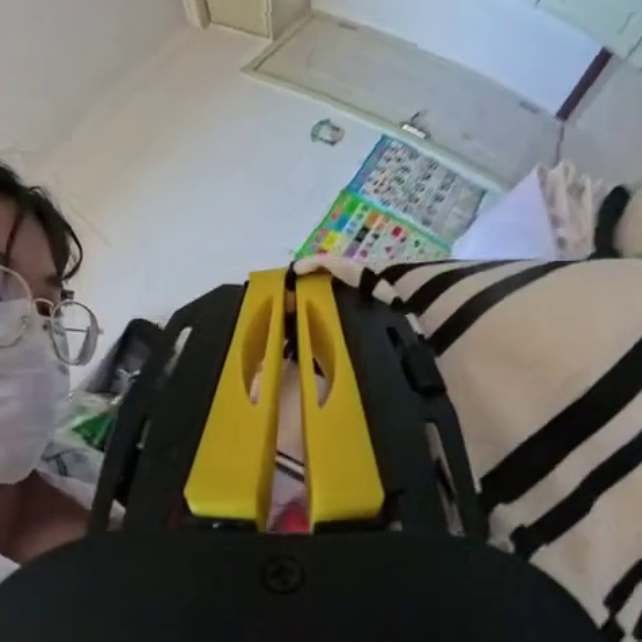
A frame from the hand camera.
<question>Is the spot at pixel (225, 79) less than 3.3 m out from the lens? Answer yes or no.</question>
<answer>yes</answer>
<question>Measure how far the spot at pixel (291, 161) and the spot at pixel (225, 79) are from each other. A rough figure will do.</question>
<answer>~0.8 m</answer>
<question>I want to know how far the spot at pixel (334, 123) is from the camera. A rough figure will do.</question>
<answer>~1.8 m</answer>
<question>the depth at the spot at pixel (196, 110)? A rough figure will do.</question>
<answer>~1.8 m</answer>
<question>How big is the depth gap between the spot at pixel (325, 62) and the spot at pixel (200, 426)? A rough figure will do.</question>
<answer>~1.9 m</answer>
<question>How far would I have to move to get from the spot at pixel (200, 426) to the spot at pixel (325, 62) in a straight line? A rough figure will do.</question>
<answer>~2.4 m</answer>
